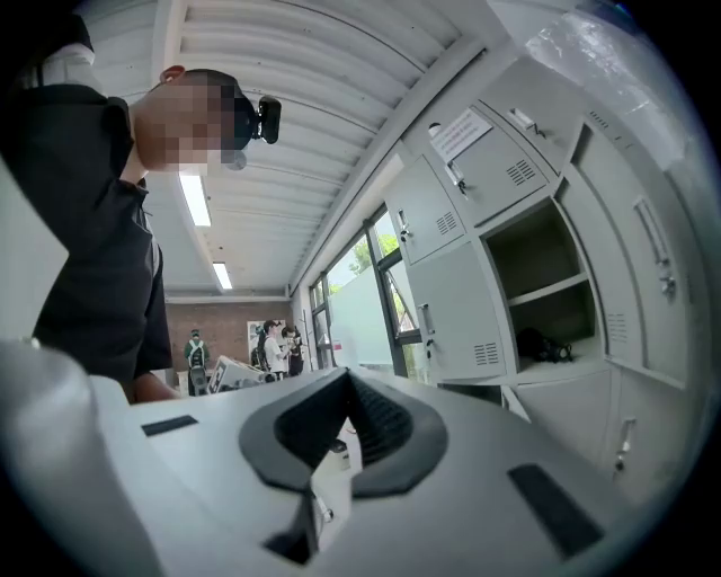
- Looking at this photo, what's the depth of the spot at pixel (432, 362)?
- 56.4 centimeters
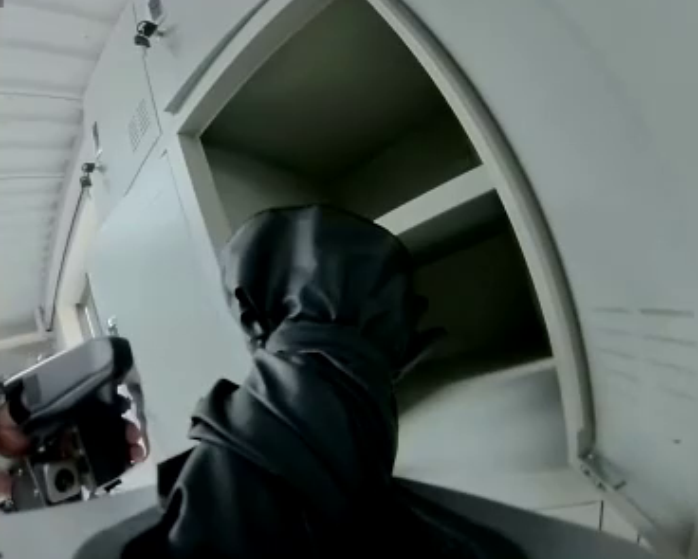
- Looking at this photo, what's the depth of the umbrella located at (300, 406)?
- 8.7 centimeters
